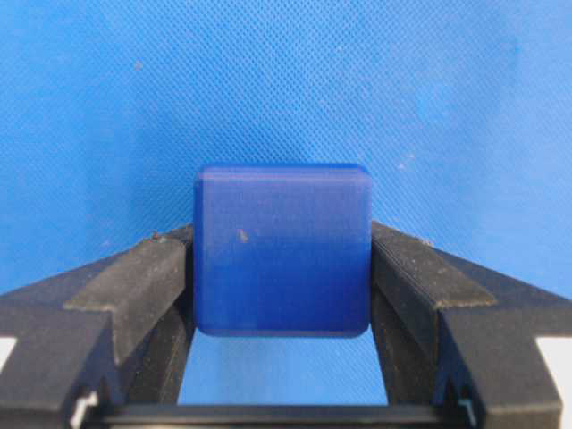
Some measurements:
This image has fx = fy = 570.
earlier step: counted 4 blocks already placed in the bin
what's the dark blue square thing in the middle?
a blue block
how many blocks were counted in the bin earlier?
4 blocks
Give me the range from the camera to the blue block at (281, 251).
131 millimeters
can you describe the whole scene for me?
a dark blue block sits between two black gripper fingers that reach in from the lower left and lower right. behind it is a lighter blue, textured surface with a few small specks on it.
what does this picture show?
a close-up of a black gripper with its fingers on either side of a blue block, over a light blue textured surface.
